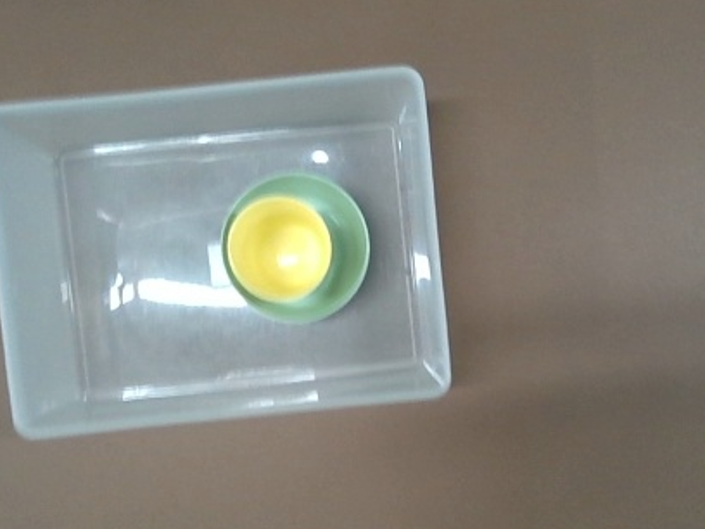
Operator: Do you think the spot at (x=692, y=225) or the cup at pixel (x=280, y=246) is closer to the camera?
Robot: the cup at pixel (x=280, y=246)
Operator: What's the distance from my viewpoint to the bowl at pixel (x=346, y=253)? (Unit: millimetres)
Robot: 538 mm
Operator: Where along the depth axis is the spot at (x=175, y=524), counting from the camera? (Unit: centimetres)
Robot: 56.7 cm
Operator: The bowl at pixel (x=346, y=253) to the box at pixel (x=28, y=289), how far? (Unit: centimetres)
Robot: 24.6 cm
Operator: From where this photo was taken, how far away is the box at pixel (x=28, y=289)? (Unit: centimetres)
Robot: 52.1 cm
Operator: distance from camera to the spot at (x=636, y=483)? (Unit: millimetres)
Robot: 568 mm
